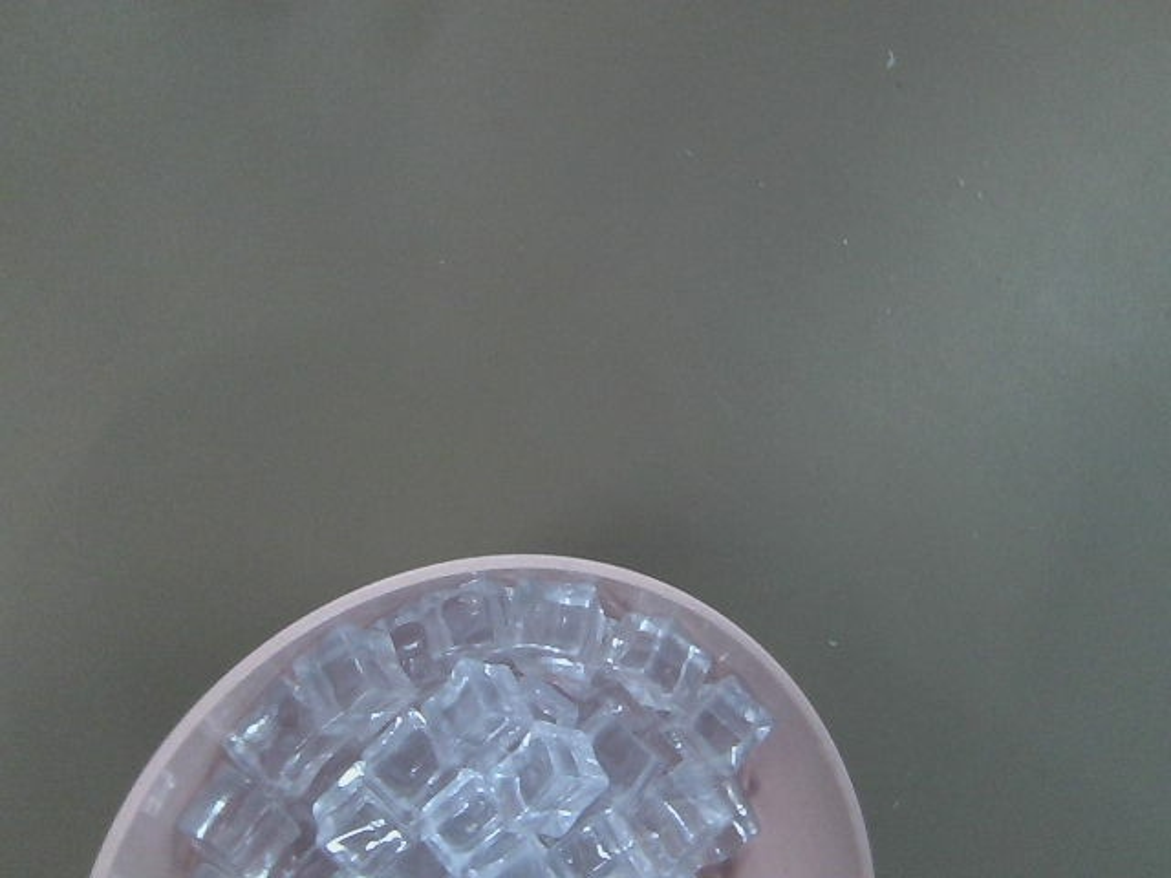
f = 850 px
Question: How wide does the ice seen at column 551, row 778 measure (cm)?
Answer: ~3.0 cm

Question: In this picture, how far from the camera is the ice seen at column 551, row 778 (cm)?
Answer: ~23.7 cm

